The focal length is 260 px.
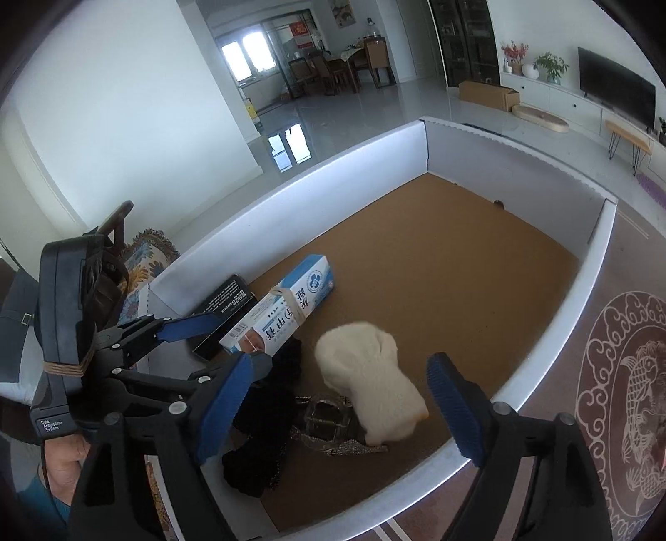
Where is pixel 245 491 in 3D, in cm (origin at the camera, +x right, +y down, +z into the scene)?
(-7.7, 17.4, 15.6)

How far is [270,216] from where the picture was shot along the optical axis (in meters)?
0.296

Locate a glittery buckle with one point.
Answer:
(329, 421)

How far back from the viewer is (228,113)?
1.342 metres

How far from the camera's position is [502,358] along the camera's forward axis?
19.3 cm

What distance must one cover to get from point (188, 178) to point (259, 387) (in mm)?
1845

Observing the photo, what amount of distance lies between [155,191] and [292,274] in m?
1.810

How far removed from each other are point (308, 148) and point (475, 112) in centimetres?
170.3

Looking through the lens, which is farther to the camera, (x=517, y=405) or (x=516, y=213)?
(x=516, y=213)

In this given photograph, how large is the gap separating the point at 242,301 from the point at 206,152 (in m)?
1.724

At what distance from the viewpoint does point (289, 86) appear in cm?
381.9

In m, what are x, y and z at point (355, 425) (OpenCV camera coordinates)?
(0.016, 0.113, 0.188)

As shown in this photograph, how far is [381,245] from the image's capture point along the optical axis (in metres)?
0.316

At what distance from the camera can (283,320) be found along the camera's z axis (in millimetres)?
230

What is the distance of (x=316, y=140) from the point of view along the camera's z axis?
7.147 feet

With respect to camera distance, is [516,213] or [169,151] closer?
[516,213]

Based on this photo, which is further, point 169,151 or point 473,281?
point 169,151

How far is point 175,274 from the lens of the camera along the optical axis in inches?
10.33
